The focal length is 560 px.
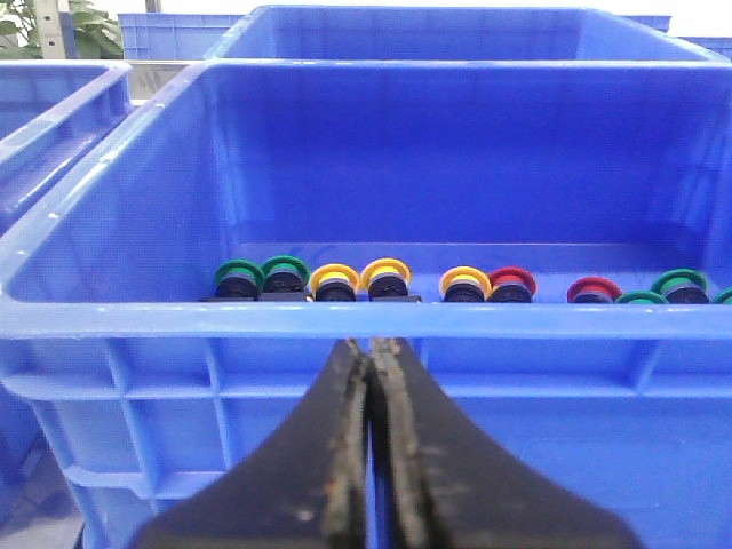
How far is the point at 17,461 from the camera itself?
0.926ft

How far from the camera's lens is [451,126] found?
1.466 ft

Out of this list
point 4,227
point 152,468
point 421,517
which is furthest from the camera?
point 4,227

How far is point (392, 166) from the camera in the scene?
0.463 metres

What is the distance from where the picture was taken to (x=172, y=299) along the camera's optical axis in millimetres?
337

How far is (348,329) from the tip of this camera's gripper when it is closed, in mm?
48

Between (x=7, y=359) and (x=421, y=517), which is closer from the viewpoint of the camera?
(x=421, y=517)

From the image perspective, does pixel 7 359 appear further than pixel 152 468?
No

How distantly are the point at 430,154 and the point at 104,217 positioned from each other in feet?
0.900

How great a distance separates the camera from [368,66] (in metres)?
0.423

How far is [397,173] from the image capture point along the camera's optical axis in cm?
46.6

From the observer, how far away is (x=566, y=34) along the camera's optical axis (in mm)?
689

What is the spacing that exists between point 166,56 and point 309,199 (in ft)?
3.019

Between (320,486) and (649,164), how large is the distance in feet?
1.578

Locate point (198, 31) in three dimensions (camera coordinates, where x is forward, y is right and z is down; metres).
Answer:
(1.201, -0.356, -0.465)

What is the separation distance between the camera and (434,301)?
17.18 inches

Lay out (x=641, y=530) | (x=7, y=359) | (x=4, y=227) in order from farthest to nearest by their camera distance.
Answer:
1. (x=4, y=227)
2. (x=641, y=530)
3. (x=7, y=359)

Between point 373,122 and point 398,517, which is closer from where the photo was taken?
point 398,517

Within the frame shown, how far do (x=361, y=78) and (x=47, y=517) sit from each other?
1.099 ft

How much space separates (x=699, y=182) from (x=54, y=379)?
479 millimetres

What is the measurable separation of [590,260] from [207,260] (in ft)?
1.045

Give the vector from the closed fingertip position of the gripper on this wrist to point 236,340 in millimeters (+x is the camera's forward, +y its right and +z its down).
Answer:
(52, -38, -7)

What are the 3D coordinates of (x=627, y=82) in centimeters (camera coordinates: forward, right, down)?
(43.4, 19.9, -12.9)

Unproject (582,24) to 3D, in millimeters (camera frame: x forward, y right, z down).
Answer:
(683, 259, -272)

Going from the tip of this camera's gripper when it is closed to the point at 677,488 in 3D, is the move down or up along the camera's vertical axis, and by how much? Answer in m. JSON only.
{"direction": "down", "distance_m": 0.057}

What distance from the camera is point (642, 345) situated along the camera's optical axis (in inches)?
6.77

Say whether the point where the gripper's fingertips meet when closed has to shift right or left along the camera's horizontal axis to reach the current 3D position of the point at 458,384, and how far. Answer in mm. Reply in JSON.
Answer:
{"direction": "right", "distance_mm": 29}
